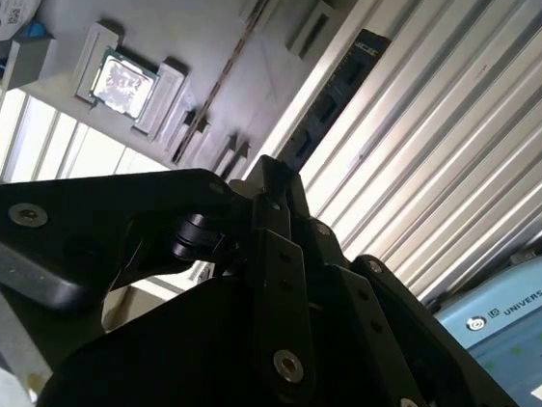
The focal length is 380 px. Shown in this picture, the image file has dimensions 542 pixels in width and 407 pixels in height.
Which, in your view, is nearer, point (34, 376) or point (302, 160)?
point (34, 376)

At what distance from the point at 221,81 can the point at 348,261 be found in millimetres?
185

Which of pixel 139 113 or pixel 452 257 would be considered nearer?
pixel 139 113

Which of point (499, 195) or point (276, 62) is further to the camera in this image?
point (499, 195)

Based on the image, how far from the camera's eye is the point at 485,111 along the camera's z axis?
0.934 ft

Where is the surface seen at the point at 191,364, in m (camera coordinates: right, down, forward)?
(-0.014, 0.027, 0.065)

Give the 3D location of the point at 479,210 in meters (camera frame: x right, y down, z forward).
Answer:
(0.178, 0.006, 0.327)

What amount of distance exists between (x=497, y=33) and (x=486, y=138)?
3.00 inches

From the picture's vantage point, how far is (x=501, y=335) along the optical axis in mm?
354

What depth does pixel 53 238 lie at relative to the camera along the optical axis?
0.228 feet

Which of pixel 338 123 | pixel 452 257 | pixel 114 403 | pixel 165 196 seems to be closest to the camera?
pixel 114 403

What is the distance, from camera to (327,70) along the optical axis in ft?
0.877

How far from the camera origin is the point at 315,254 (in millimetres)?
110

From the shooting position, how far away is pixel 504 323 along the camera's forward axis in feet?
1.136

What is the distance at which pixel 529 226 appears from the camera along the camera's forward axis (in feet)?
1.100

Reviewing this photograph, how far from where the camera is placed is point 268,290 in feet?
0.256

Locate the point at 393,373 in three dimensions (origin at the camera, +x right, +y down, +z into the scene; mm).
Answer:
(22, 31, 70)

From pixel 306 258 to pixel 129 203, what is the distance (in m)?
0.052

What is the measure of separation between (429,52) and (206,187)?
0.735ft

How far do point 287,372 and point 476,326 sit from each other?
0.349 meters

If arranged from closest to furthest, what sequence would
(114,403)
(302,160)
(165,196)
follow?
1. (114,403)
2. (165,196)
3. (302,160)

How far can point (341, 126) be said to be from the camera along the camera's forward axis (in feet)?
0.945

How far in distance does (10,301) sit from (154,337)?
2.5 centimetres
